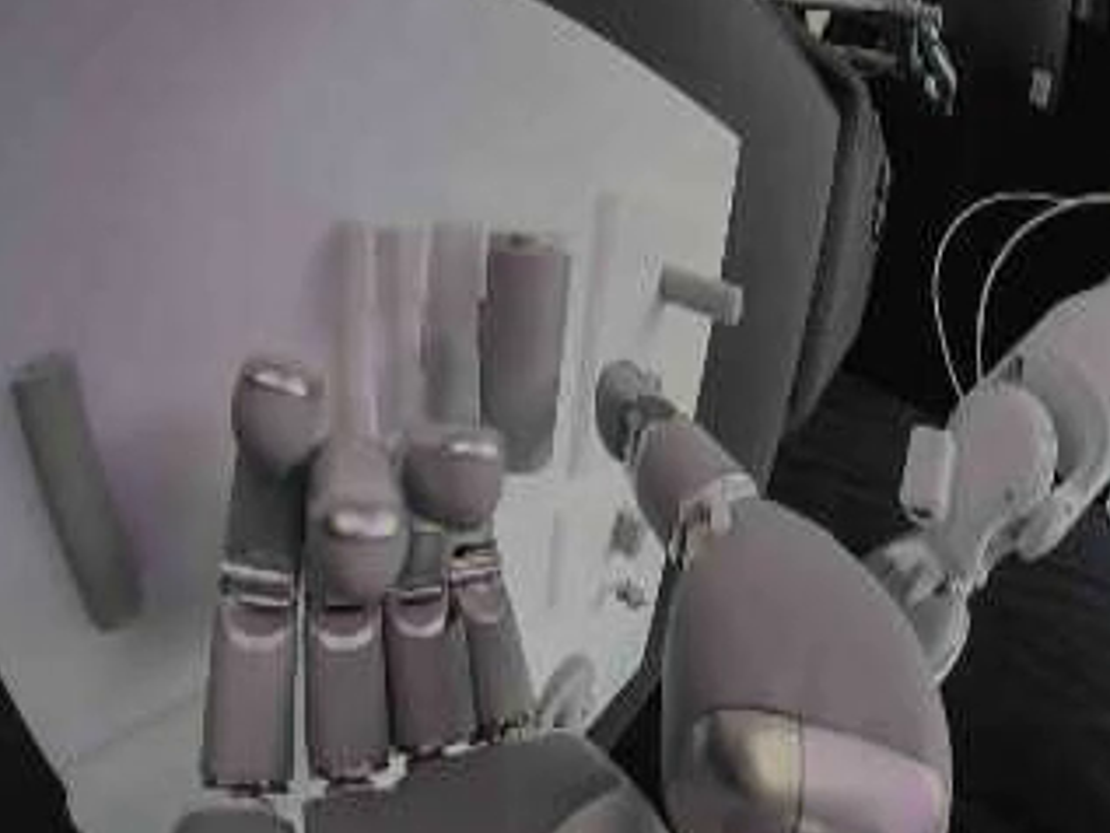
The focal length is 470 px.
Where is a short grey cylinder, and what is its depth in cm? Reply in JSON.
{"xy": [519, 327], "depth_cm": 13.6}
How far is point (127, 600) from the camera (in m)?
0.09
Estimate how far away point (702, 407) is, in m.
0.36
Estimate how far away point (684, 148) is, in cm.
22.5
